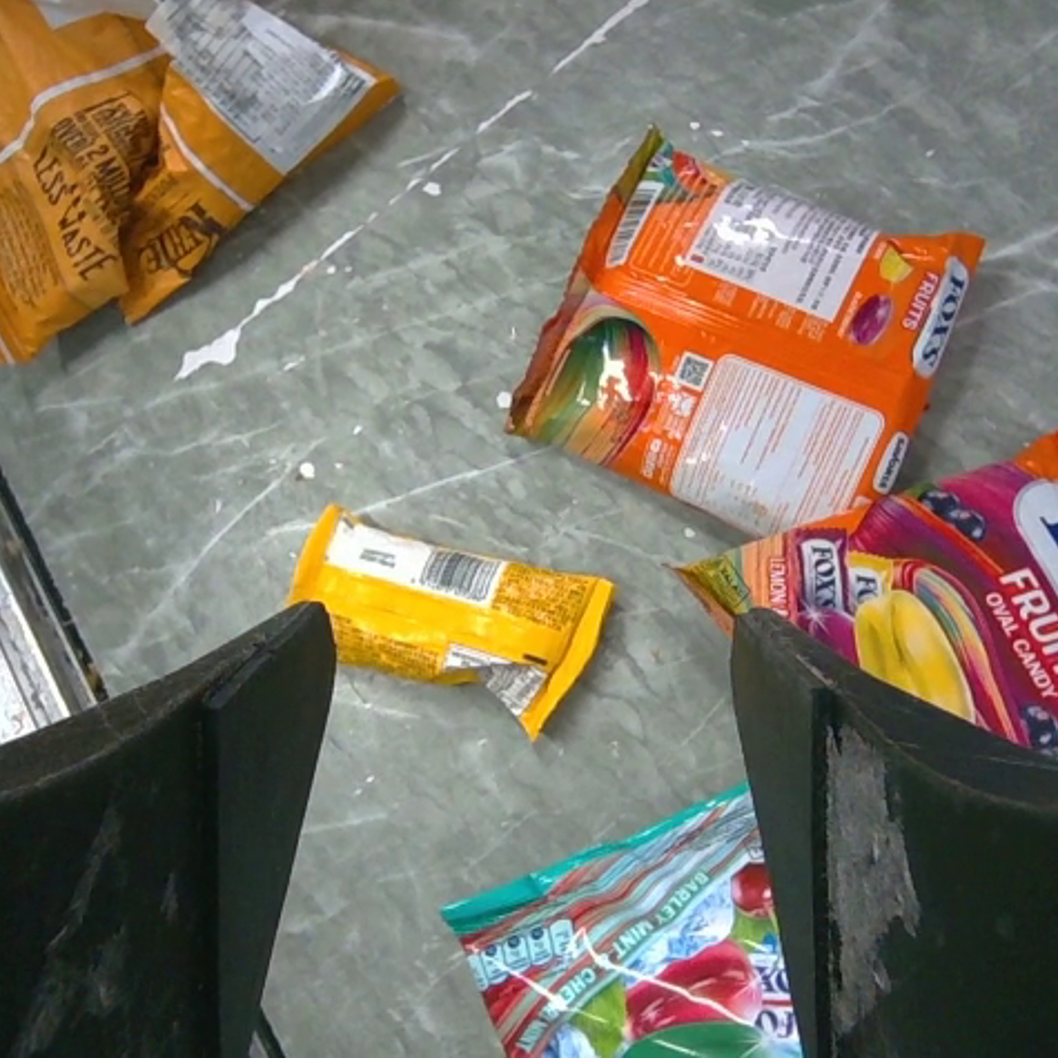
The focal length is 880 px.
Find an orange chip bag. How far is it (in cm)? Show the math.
Location: (738, 355)
Endpoints: (576, 267), (922, 409)
Size in pixels = √((922 - 576)² + (409 - 267)²) = 374 px
Actual size ≈ 14.2 cm
Depth = focal length · actual size / size in pixels = 880 · 14.2 / 374 = 33.4 cm
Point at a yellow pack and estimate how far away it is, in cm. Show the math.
Location: (422, 611)
Endpoints: (297, 572), (584, 663)
Size in pixels = √((584 - 297)² + (663 - 572)²) = 301 px
Actual size ≈ 12.6 cm
Depth = focal length · actual size / size in pixels = 880 · 12.6 / 301 = 36.8 cm
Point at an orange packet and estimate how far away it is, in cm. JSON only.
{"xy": [1041, 595], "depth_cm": 27.6}
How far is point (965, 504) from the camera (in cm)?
29.3
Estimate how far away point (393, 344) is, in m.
0.394
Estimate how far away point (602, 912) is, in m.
0.298
